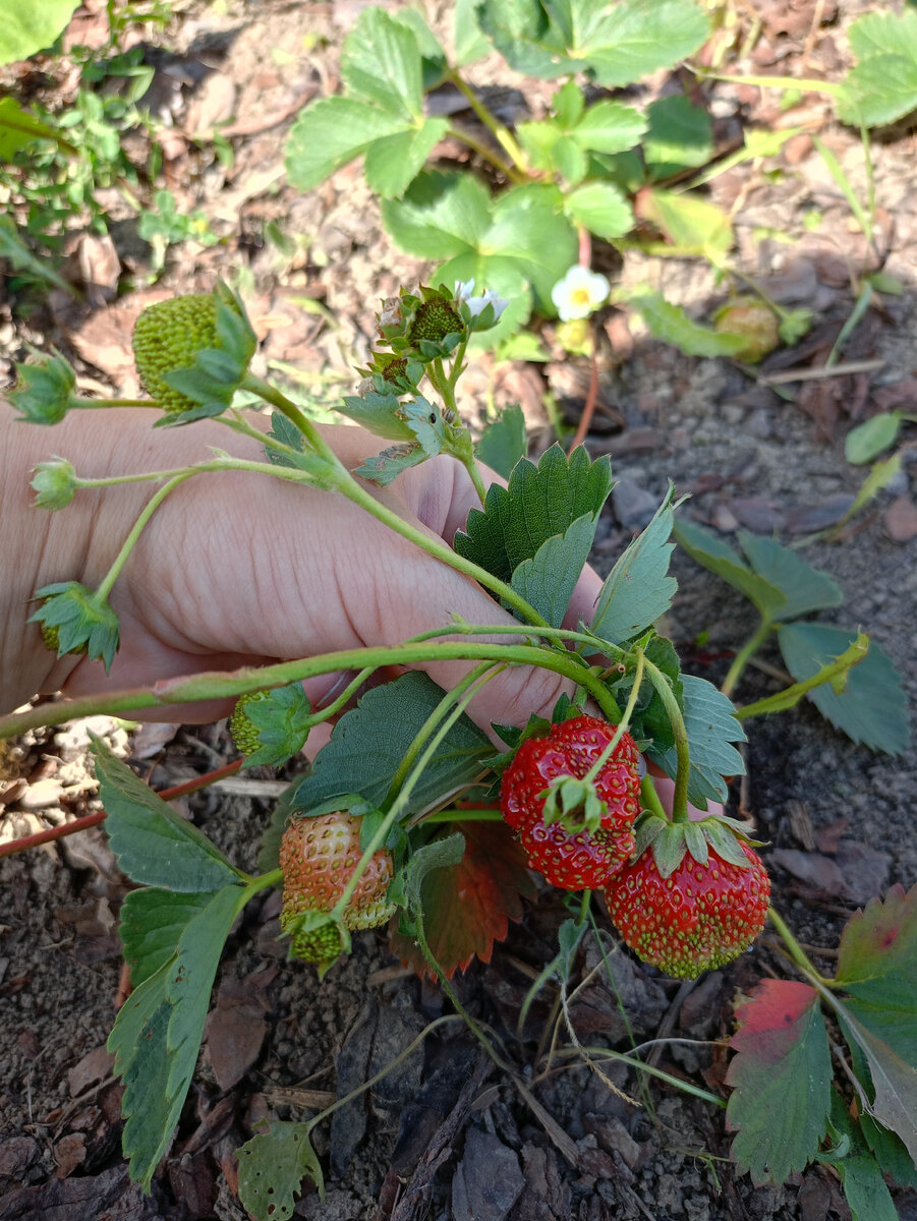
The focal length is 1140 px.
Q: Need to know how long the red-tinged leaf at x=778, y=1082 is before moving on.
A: 48 millimetres.
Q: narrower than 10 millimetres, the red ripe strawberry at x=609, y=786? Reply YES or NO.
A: NO.
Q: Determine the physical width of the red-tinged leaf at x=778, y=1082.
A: 25 millimetres.
